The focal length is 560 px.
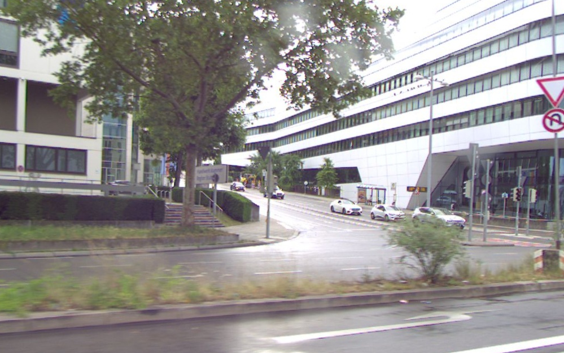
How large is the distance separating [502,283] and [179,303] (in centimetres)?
755

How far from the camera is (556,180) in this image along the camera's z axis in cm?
6744

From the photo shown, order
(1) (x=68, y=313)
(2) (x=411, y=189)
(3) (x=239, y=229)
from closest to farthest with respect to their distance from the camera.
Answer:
(1) (x=68, y=313) < (3) (x=239, y=229) < (2) (x=411, y=189)

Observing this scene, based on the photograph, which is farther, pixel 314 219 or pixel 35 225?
pixel 314 219

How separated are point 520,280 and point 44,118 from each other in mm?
31965

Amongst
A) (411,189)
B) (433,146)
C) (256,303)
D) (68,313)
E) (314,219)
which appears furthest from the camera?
(433,146)

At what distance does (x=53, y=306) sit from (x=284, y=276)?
13.4 feet

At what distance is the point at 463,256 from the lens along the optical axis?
12643mm

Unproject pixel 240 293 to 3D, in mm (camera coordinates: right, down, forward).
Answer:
(-668, 1773, 8652)

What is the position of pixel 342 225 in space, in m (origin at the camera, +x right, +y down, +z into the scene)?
(4.46, 3.57, 42.35)

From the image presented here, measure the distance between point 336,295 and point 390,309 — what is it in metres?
0.88

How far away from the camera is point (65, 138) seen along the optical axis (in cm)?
3509

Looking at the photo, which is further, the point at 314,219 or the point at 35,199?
the point at 314,219

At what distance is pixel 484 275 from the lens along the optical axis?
1262 cm

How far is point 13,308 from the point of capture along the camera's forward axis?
21.8 feet

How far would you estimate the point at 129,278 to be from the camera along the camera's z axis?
8035mm

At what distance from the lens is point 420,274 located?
11499 millimetres

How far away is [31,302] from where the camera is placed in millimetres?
6865

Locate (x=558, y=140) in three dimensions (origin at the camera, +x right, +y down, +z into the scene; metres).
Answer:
(29.46, -3.48, 64.65)

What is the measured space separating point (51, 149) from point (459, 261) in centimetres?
2865

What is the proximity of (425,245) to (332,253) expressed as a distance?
29.8 feet

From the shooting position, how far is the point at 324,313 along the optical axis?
883cm

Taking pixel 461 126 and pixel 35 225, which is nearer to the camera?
pixel 35 225
